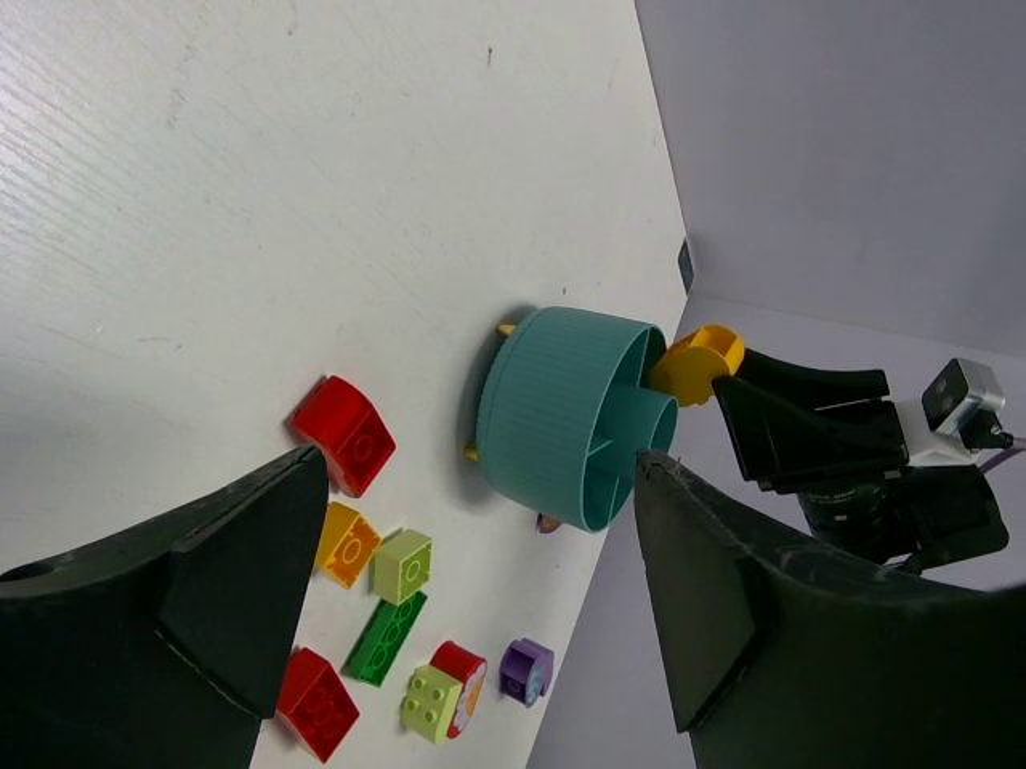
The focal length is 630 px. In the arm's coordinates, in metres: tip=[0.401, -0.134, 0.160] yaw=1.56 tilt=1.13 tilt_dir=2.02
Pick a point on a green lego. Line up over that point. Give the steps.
Green lego: at (379, 644)
Where the gripper would land: (111, 349)
Gap right in the image ≈ 0.099 m
Gap up in the image ≈ -0.237 m
Image right, in the arm's axes = (cos(yaw), sin(yaw)) = (cos(1.56), sin(1.56)) = (0.011, 1.000)
Image up, in the arm's axes = (-sin(yaw), cos(yaw)) = (-1.000, 0.011)
Move = gap right · image right + gap up · image up = 0.099 · (0.011, 1.000) + (-0.237) · (-1.000, 0.011) = (0.238, 0.096) m
Target = tip + move = (0.401, -0.134) + (0.238, 0.096) = (0.639, -0.038) m
Distance to move = √(0.238² + 0.096²) = 0.257 m
Lined up already (within 0.02 m)? 0.257 ≥ 0.02, so no
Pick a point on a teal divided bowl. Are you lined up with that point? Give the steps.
Teal divided bowl: at (568, 415)
Where the gripper would land: (111, 349)
Gap right in the image ≈ 0.198 m
Gap up in the image ≈ -0.100 m
Image right, in the arm's axes = (cos(yaw), sin(yaw)) = (cos(1.56), sin(1.56)) = (0.011, 1.000)
Image up, in the arm's axes = (-sin(yaw), cos(yaw)) = (-1.000, 0.011)
Move = gap right · image right + gap up · image up = 0.198 · (0.011, 1.000) + (-0.100) · (-1.000, 0.011) = (0.102, 0.197) m
Target = tip + move = (0.401, -0.134) + (0.102, 0.197) = (0.503, 0.063) m
Distance to move = √(0.102² + 0.197²) = 0.222 m
Lined up (within 0.02 m)? 0.222 ≥ 0.02, so no
